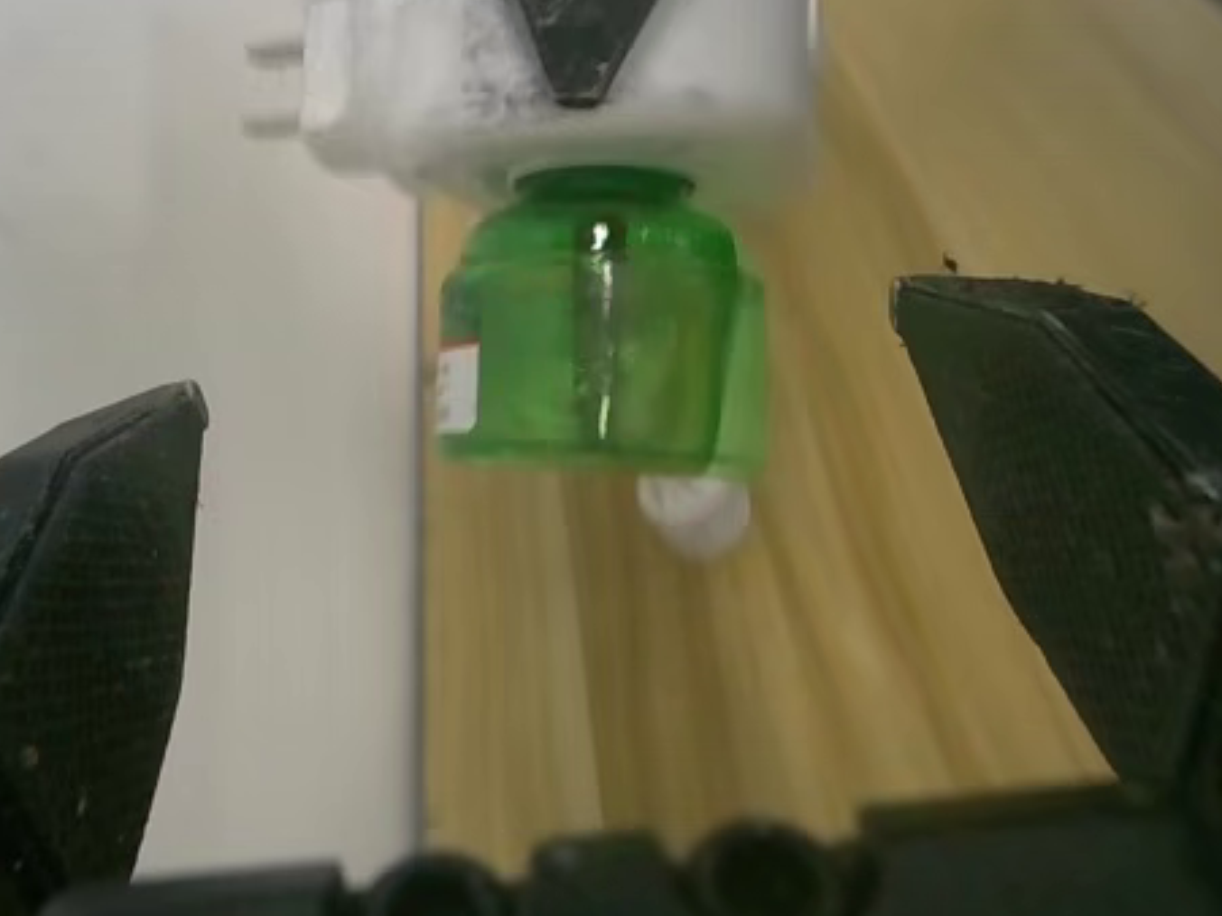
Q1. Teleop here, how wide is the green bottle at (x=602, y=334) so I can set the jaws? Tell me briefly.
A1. Somewhere near 3.3 cm.

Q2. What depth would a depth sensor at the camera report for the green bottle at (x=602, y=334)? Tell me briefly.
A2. 10.9 cm from the camera.

